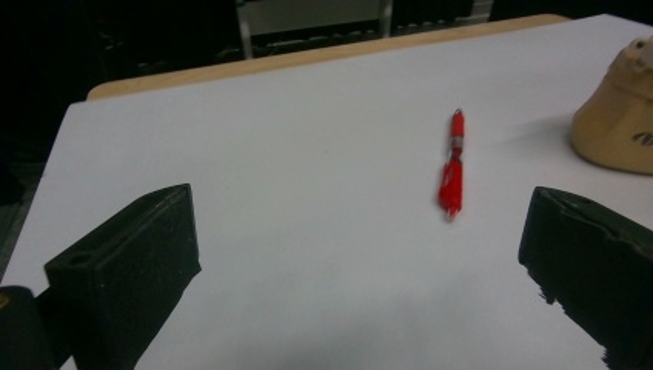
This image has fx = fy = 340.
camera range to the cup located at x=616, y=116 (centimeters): 24
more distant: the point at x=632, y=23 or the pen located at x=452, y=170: point at x=632, y=23
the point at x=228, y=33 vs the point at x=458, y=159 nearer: point at x=458, y=159
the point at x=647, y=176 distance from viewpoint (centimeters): 26
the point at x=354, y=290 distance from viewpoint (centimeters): 19
